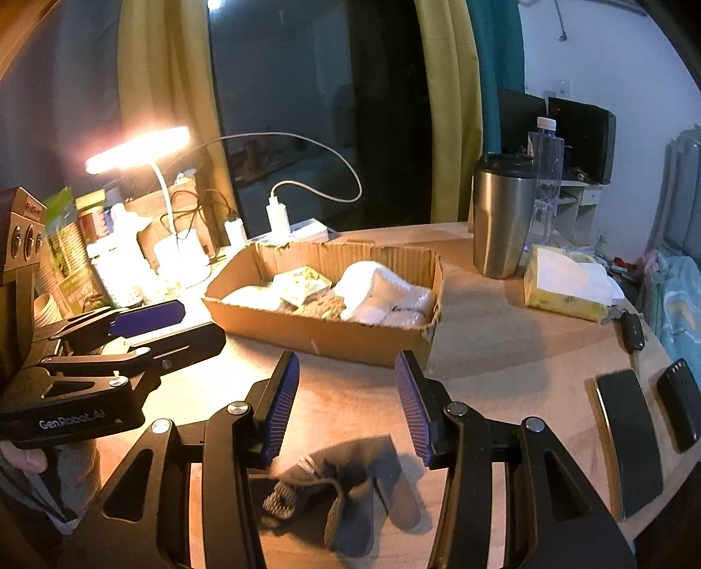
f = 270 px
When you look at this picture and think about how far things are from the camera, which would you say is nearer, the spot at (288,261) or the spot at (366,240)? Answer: The spot at (288,261) is closer to the camera.
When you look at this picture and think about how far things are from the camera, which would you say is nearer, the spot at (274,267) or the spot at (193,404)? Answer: The spot at (193,404) is closer to the camera.
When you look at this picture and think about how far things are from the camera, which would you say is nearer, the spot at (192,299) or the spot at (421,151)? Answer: The spot at (192,299) is closer to the camera.
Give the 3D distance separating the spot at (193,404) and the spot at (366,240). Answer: They're about 384 mm apart.
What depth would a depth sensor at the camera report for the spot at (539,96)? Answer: It's about 1107 mm away.
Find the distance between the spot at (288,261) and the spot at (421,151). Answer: roughly 797 mm
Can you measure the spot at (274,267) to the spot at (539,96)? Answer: The distance is about 2011 mm.
